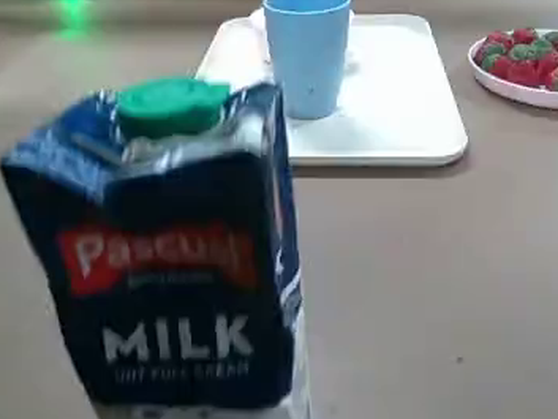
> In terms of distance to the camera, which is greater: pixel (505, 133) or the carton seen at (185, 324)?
Pixel (505, 133) is deeper.
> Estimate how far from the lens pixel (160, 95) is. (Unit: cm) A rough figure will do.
Close to 18 centimeters.
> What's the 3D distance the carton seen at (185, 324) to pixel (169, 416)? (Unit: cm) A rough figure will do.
About 4 centimeters apart.
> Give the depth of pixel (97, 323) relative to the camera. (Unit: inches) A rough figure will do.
Somewhere near 7 inches.
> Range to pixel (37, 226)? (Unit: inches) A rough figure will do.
6 inches from the camera.
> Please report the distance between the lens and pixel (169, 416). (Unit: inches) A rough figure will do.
Around 8 inches.
